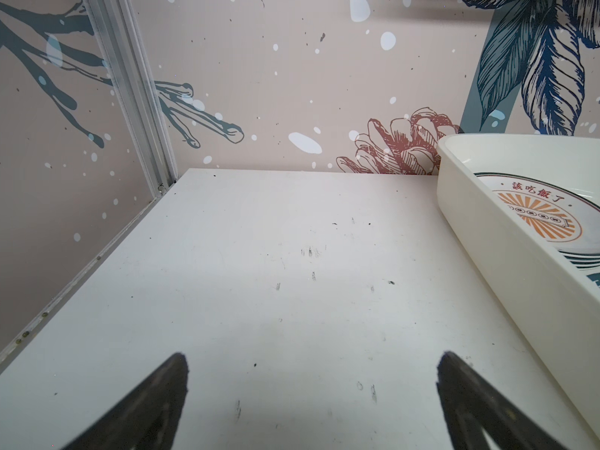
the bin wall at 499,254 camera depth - 22.4 cm.
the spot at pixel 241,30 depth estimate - 38.4 cm.
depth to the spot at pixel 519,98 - 41.4 cm.
